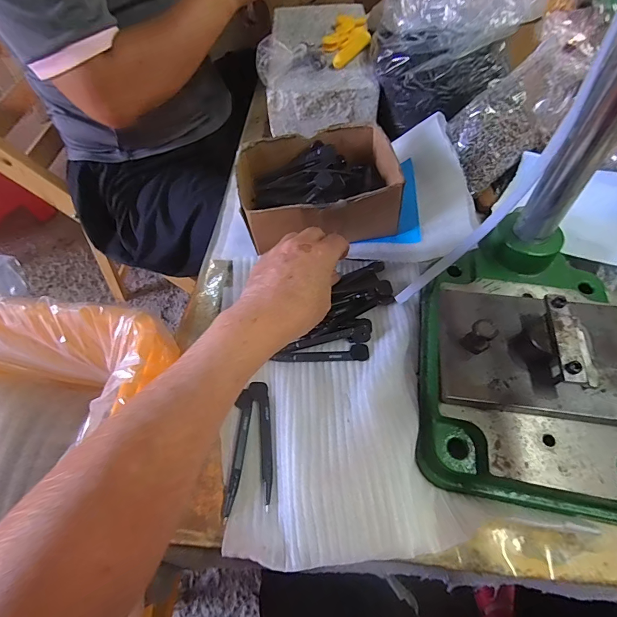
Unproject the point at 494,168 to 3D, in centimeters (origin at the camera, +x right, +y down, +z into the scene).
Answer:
(20.6, -15.5, 41.1)

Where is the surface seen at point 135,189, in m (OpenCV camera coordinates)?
(-0.288, -0.198, 0.619)

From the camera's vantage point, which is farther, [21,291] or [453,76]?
[21,291]

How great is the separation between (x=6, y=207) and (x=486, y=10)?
1.23 m

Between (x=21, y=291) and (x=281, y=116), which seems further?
(x=21, y=291)

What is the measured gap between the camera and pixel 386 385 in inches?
12.30

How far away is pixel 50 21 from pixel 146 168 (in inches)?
9.76

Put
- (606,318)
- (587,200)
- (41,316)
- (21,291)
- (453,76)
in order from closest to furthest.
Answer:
(606,318) < (41,316) < (587,200) < (453,76) < (21,291)

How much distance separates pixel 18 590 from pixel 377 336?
28.9 cm

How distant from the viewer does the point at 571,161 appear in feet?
0.91

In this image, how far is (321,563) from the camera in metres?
0.24

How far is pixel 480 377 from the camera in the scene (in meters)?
0.28

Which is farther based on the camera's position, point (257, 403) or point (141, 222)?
point (141, 222)

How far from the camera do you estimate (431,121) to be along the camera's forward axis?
42.9 centimetres

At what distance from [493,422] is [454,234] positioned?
0.637 ft

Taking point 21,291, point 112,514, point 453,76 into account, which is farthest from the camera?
point 21,291

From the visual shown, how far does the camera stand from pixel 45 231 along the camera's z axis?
1124 mm

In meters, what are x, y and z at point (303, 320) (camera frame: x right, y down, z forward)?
(-0.004, 0.008, 0.261)

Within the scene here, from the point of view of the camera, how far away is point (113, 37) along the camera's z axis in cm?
42.9

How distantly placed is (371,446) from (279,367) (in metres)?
0.11

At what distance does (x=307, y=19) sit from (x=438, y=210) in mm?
373

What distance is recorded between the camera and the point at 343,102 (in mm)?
466

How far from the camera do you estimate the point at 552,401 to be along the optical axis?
266 mm
